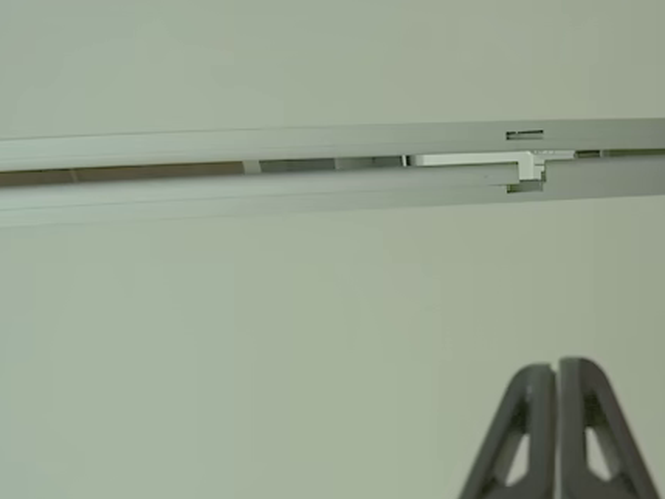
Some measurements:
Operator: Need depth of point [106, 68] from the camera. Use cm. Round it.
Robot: Approximately 77 cm
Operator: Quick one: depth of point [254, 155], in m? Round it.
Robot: Approximately 0.78 m
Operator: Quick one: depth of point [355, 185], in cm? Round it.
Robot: Approximately 77 cm
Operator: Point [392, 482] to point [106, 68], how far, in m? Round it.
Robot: Approximately 0.55 m
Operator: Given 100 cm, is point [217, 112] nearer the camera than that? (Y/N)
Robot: Y
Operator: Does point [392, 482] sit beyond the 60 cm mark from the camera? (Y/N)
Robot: Y
